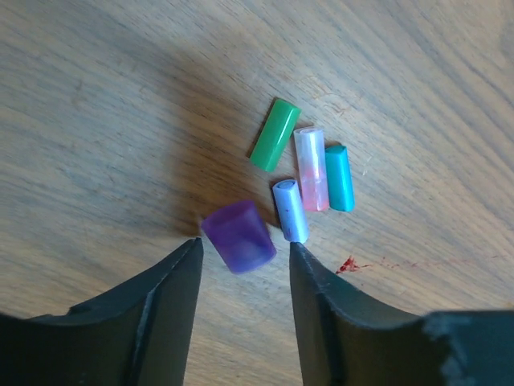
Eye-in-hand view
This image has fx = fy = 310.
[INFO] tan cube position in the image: No tan cube in view
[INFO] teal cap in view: Yes
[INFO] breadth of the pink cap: 12 millimetres
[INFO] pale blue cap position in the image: (290, 210)
